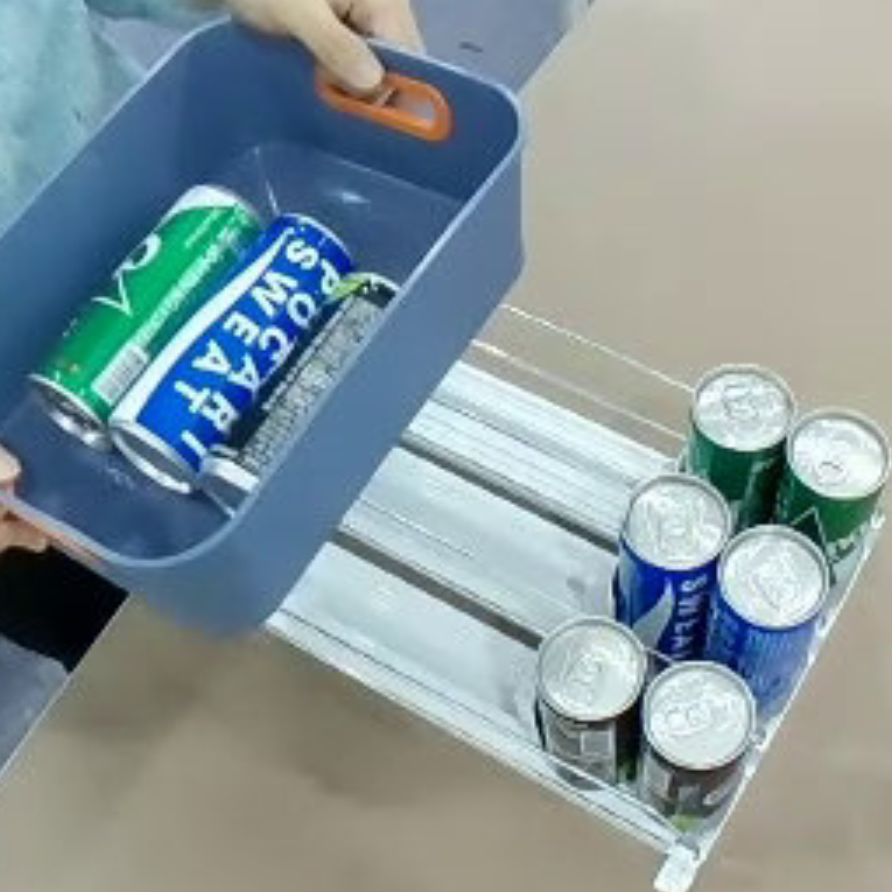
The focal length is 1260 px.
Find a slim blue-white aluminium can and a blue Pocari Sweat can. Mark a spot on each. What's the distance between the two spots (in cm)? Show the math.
Slim blue-white aluminium can: at (676, 512), depth ≈ 57.6 cm
Blue Pocari Sweat can: at (250, 327), depth ≈ 58.3 cm
Difference across the image ≈ 21.9 cm
Depth difference = 58.3 - 57.6 = 0.7 cm
Total distance = √(difference across the image² + depth difference²) = √(21.9² + 0.7²) = 21.9 cm
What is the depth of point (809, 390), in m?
0.752
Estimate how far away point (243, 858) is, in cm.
68.7
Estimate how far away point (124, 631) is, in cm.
75.5
